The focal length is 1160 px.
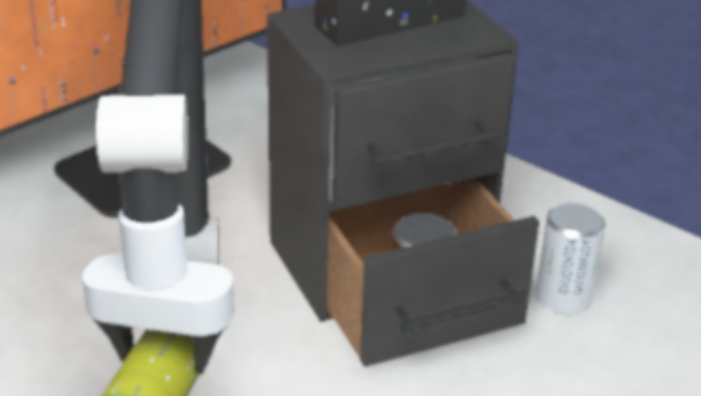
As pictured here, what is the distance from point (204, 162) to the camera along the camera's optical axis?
1308 mm

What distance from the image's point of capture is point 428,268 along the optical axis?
1.281 metres

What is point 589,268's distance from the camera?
1389 mm

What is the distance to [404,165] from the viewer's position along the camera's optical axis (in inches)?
51.28

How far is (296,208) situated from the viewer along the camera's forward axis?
1389 mm

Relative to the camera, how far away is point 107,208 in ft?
5.102

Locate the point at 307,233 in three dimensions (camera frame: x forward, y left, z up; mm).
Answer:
(1369, 51, -42)

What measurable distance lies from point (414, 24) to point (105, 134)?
514 millimetres

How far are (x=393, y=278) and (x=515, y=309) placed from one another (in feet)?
0.606

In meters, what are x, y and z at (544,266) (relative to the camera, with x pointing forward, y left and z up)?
(1.408, -0.226, -0.080)

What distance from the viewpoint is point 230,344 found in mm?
1362

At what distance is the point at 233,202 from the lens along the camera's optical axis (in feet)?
5.226

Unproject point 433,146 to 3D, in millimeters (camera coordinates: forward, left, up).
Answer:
(1260, -88, 55)

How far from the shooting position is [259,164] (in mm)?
1673
